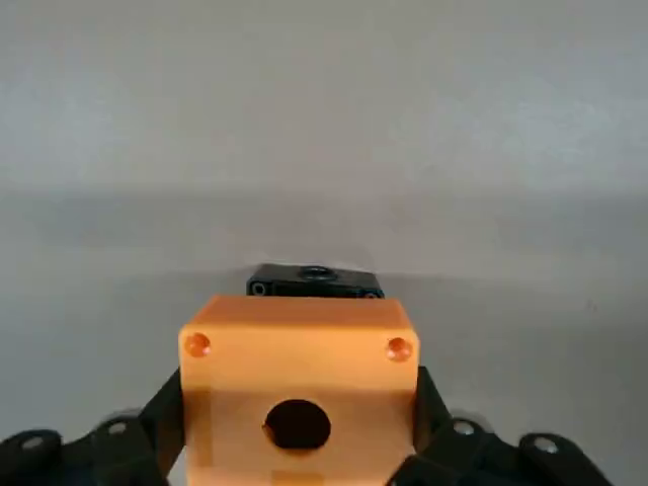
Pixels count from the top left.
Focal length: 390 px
Query: How much further from the camera does pixel <509, 162> appear to be than the orange button box at <299, 391>? Answer in centimetres.
Result: Pixel <509, 162> is more remote from the camera than the orange button box at <299, 391> by 9.2 centimetres.
Query: How much further from the camera does pixel <547, 313> appear to be than pixel <268, 375>? Answer in centimetres.
Result: Pixel <547, 313> is more remote from the camera than pixel <268, 375> by 11.0 centimetres.
Query: How much further from the camera does pixel <62, 222> appear to be than pixel <535, 446>? Answer in centimetres.
Result: Pixel <62, 222> is more remote from the camera than pixel <535, 446> by 13.5 centimetres.
Query: How much further from the camera does pixel <41, 133> appear to be than pixel <165, 393>? Answer in centimetres.
Result: Pixel <41, 133> is more remote from the camera than pixel <165, 393> by 9.8 centimetres.
Query: What distance is there between pixel <547, 313> and pixel <268, 375>? Answer in centimetres.
Result: The distance separating pixel <547, 313> and pixel <268, 375> is roughly 18.7 centimetres.
